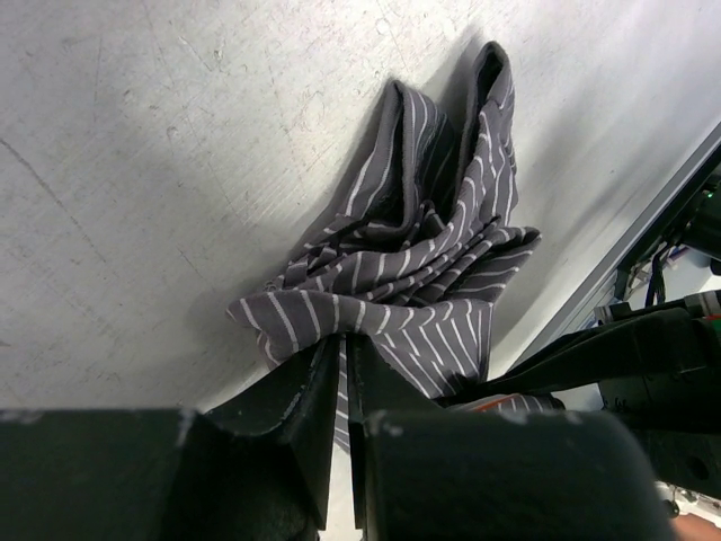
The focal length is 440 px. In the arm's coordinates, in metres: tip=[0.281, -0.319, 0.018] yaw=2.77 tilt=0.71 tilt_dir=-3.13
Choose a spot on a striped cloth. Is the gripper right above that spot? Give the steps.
Striped cloth: pixel (419, 253)
Going straight down, the gripper lands at: (333, 317)
Gap right in the picture ≈ 0.023 m
Gap up in the picture ≈ 0.025 m
Picture right, in the arm's axes = (cos(yaw), sin(yaw)) = (cos(2.77), sin(2.77)) = (-0.932, 0.363)
Picture up, in the arm's axes = (-sin(yaw), cos(yaw)) = (-0.363, -0.932)
Move = gap right × picture right + gap up × picture up = 0.023 × (-0.932, 0.363) + 0.025 × (-0.363, -0.932) = (-0.031, -0.015) m
Target = tip + move = (0.281, -0.319) + (-0.031, -0.015) = (0.250, -0.334) m
Distance to move = √((-0.031)² + (-0.015)²) = 0.034 m
Lined up (within 0.02 m)? 0.034 ≥ 0.02, so no
